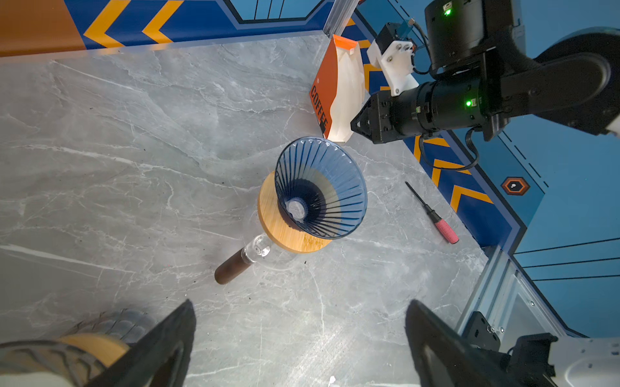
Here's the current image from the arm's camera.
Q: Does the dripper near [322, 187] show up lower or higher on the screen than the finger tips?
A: Higher.
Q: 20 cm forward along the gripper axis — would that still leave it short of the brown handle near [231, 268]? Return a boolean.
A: False
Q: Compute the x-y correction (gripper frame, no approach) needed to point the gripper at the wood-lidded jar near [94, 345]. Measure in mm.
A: Left 148 mm, down 76 mm.
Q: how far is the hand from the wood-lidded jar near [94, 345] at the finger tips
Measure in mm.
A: 169 mm.
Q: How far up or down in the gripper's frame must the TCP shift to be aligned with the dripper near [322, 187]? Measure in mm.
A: Down 22 mm.
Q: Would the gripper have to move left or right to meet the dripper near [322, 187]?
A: Right.
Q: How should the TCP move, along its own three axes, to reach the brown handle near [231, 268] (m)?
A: Left 0.078 m, down 0.097 m, forward 0.122 m.
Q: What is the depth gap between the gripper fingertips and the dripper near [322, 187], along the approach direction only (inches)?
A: 6.4 in.
